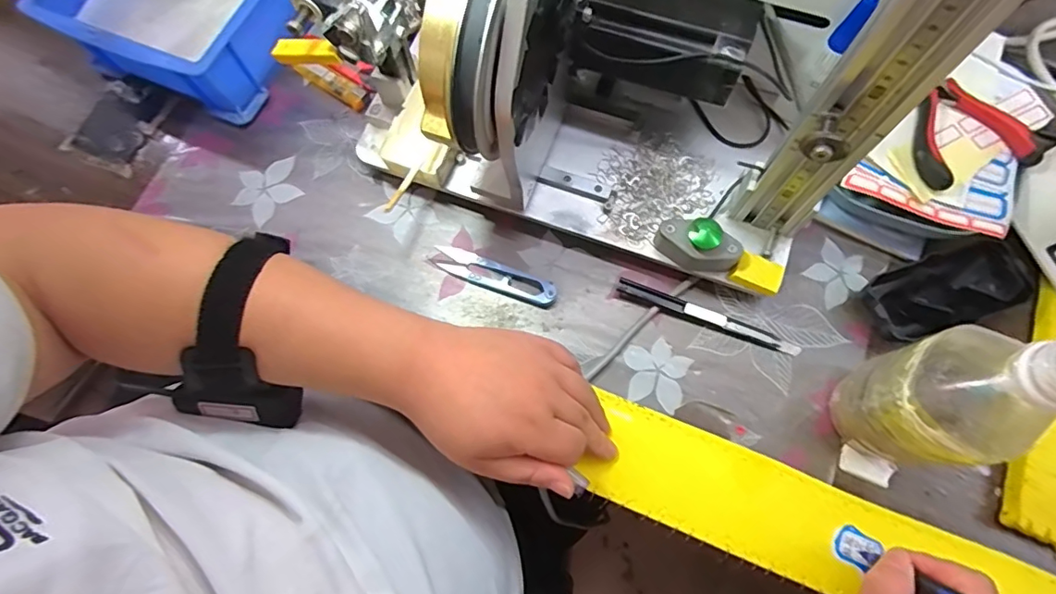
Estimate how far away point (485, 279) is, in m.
0.41
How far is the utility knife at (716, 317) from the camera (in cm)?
40.1
